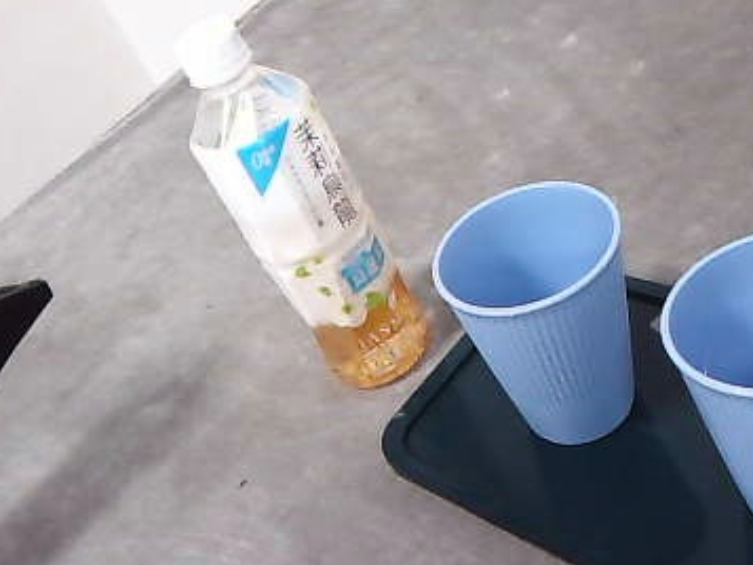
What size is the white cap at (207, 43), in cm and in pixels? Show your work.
Real size ≈ 2.8 cm
Edges: (196, 24), (228, 79)
Size in pixels = sqrt((228 - 196)^2 + (79 - 24)^2) = 64 px
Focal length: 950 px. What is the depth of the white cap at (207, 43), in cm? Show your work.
Depth = focal length * real size / size in pixels = 950 * 2.8 / 64 = 41.6 cm
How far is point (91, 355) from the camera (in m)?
0.663
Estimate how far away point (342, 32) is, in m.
0.858
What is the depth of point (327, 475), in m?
0.507
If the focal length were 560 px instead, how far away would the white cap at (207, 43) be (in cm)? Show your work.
Depth = focal length * real size / size in pixels = 560 * 2.8 / 64 = 24.5 cm
